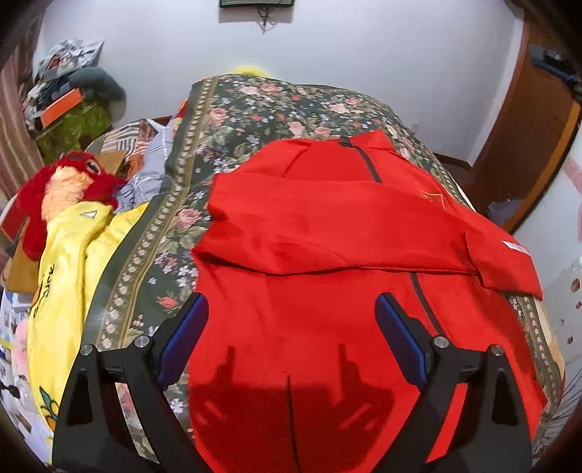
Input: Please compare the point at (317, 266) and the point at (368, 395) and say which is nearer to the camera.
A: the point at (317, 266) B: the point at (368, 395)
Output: B
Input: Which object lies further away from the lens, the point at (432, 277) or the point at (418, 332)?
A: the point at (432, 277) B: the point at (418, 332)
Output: A
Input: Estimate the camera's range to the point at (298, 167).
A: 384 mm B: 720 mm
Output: A
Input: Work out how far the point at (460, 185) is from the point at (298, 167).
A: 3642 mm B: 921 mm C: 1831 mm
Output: C
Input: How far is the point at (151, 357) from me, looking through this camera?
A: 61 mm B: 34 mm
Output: A
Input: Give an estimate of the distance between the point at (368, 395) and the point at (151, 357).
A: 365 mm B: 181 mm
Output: B
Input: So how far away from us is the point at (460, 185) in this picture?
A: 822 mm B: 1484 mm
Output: B
